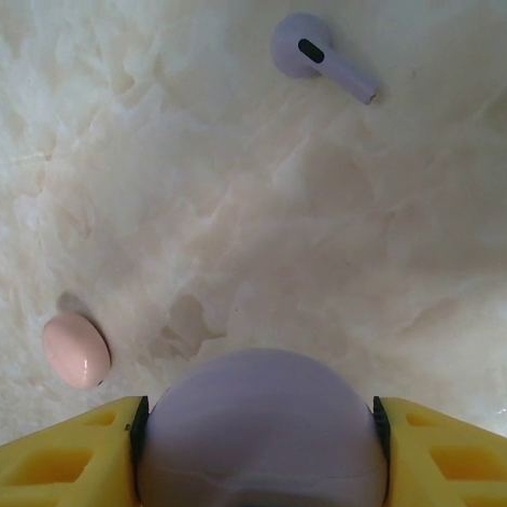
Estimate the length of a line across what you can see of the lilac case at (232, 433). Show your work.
Actual size: about 4.1 cm
Opposite edges: (146, 433), (377, 433)
Size in pixels = 377 - 146 = 231 px
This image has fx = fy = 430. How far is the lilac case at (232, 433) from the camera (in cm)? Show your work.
Distance = focal length * actual size / size in pixels = 430 * 4.1 / 231 = 7.6 cm
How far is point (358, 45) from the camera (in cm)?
11.3
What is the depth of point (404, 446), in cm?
6.9
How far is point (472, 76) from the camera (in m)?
0.10
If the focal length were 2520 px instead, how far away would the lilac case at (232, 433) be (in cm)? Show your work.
Distance = focal length * actual size / size in pixels = 2520 * 4.1 / 231 = 44.7 cm
